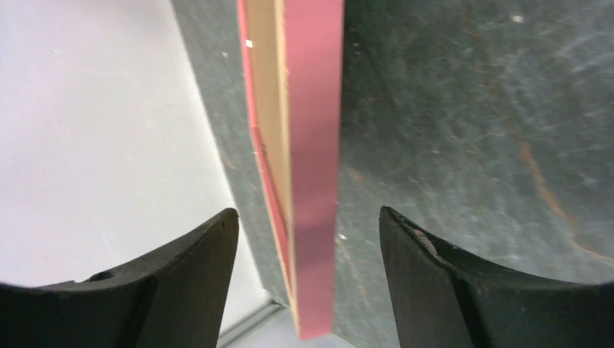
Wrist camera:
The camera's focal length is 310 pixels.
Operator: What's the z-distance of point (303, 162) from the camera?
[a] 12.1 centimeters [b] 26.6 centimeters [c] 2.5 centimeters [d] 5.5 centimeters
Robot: [a]
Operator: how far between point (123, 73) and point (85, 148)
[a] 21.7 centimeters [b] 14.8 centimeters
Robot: [b]
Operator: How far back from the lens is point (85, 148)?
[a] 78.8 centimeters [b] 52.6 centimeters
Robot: [b]
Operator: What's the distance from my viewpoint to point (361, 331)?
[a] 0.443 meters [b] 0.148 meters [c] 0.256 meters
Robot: [a]
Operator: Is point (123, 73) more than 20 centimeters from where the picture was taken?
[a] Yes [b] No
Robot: [a]
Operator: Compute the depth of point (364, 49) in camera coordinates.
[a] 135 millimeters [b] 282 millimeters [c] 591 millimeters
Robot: [b]
